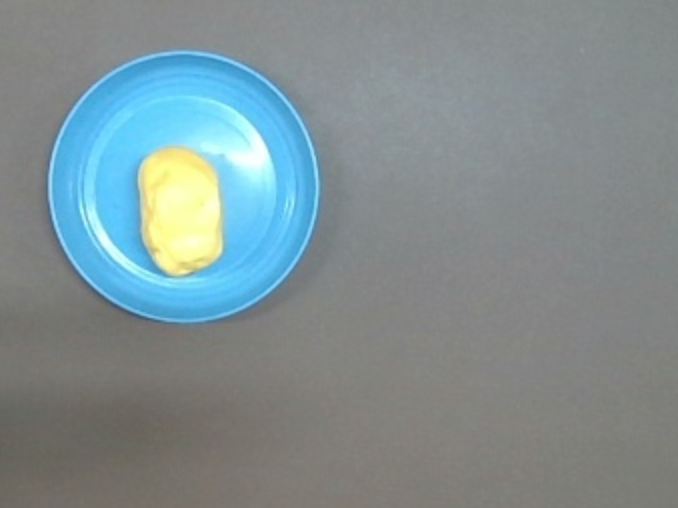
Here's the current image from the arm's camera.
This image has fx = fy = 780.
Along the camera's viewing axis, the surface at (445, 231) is sixty centimetres out.
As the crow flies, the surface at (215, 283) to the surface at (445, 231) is eighteen centimetres.
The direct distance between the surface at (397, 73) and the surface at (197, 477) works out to thirty-five centimetres.
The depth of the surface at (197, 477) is fifty-nine centimetres.
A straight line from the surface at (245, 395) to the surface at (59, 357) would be fifteen centimetres long.
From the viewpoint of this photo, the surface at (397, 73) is fifty-nine centimetres away.
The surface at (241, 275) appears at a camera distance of fifty-eight centimetres.
